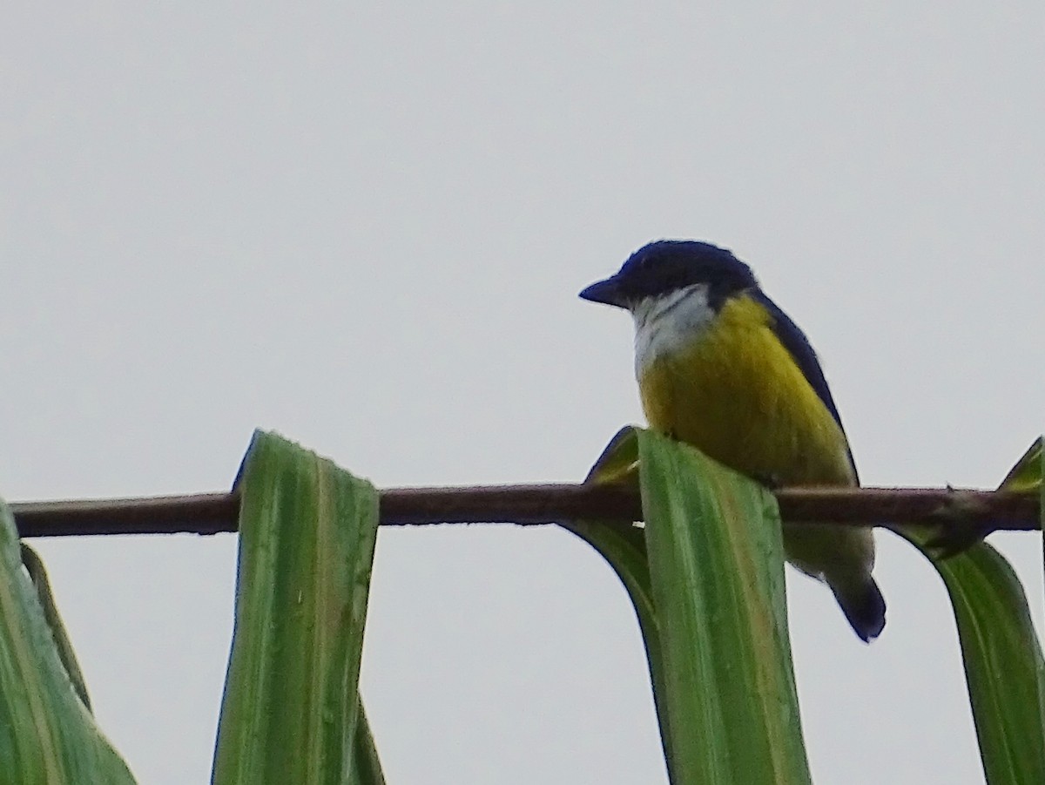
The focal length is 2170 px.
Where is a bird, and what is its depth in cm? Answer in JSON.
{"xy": [743, 396], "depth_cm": 37.7}
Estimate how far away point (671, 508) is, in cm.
23.6
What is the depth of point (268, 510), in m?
0.235
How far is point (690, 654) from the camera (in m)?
0.226
